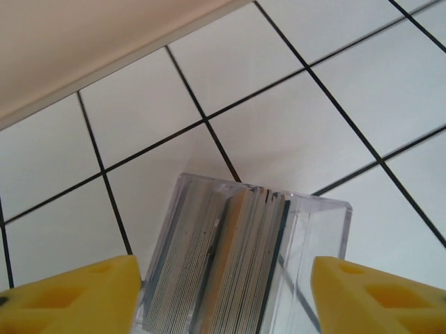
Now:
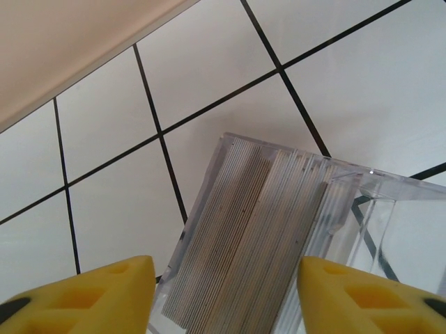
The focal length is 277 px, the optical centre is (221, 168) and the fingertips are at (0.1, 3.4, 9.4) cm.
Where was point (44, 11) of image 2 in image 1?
out of view
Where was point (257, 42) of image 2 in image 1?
[187, 97]
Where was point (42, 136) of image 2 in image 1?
out of view
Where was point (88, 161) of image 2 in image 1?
[29, 198]
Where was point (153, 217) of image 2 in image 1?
[97, 249]
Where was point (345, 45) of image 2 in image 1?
[264, 99]
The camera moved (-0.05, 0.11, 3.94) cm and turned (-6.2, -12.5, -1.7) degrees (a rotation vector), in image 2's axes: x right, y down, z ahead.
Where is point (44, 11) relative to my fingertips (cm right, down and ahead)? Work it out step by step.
Same point in image 1: out of view, so can't triangulate
Depth by eye ≈ 22.6 cm
Right of the camera ≈ -14.6 cm
Down from the camera ≈ -13.0 cm
From the fingertips = (right, down, depth) - fingertips = (-14.6, -13.0, 22.6) - (0.1, 3.4, 9.4) = (-14.7, -16.4, 13.2) cm
If I closed now, would that point be between the fingertips? no
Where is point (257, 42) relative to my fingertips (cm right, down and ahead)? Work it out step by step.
Same point in image 1: (187, 97)
Lens distortion: small
With the camera's turn undone = (187, 97) rotated by (6.2, 12.5, 1.7) degrees = (250, 64)
Parallax in y = 64 - 42 = 22 px
Pixels from centre = 64 - 168 = -104 px
Depth = (focal length · move down - pixels from centre · move ahead) / parallax = (277 · 0.11 - (-104) · 3.94) / 22 = (30.47 - (-409.76)) / 22 = 440.23 / 22 = 20.0 cm
Right of the camera = (x - centre x) · depth / focal length = (257 - 221) · 20.0 / 277 = 2.6 cm
Down from the camera = (y - centre y) · depth / focal length = (42 - 168) · 20.0 / 277 = -9.1 cm
From the fingertips = (right, down, depth) - fingertips = (2.6, -9.1, 20.0) - (0.1, 3.4, 9.4) = (2.5, -12.5, 10.6) cm
If I closed now, would that point be between the fingertips? no
